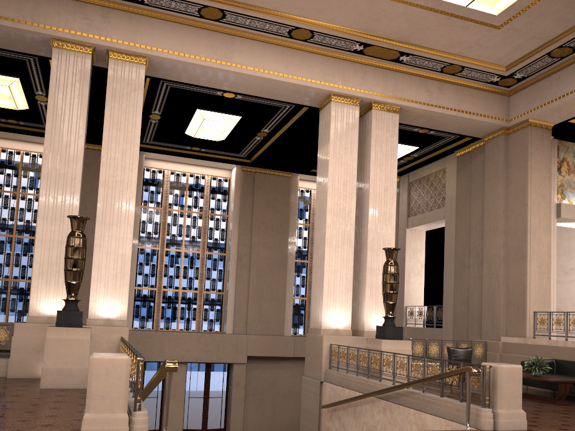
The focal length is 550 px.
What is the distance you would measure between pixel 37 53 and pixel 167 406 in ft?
29.0

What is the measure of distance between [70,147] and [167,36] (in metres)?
2.99

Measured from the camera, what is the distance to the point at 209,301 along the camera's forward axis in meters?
18.3

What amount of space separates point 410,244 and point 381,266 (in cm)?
620

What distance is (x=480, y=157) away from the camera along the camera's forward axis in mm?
15044

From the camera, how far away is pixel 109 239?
414 inches

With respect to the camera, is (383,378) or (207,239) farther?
(207,239)

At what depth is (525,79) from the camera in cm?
1344

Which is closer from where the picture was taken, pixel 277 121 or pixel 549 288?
pixel 549 288

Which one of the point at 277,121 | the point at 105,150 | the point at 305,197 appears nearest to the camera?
the point at 105,150

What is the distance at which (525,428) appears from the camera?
6683 millimetres

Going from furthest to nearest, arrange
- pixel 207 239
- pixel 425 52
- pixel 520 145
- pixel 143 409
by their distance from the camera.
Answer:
1. pixel 207 239
2. pixel 520 145
3. pixel 425 52
4. pixel 143 409

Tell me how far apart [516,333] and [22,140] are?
597 inches

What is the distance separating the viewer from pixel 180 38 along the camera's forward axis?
11.5 m

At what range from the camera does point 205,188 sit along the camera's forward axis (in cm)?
1887

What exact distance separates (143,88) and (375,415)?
7.66m

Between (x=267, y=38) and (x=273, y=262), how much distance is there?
8381 millimetres

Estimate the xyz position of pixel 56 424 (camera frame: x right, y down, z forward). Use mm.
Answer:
(-2488, 2248, 5700)

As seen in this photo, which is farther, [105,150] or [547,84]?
[547,84]

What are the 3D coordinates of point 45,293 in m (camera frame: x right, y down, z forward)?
(-4.46, 1.44, 9.97)

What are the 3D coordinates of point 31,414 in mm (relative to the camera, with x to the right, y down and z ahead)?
(-2980, 2316, 6176)

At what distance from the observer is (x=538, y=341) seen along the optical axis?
11.9 meters

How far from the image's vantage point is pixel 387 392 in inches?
333
